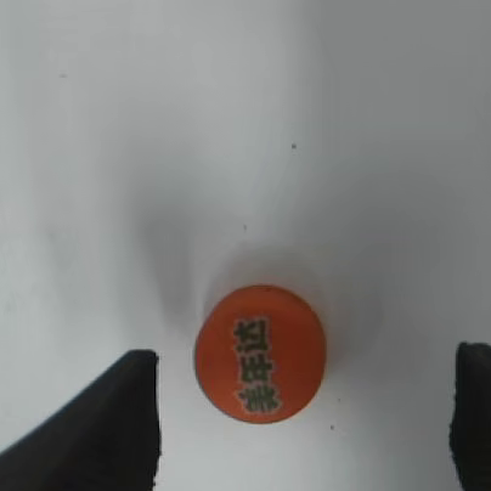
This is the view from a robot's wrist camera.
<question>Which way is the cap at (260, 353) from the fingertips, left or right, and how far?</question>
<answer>Something like 0.4 in to the left.</answer>
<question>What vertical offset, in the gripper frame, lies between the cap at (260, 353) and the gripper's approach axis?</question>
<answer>0.3 in up.</answer>
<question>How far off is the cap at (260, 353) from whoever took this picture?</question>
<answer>About 4.8 in from the camera.</answer>
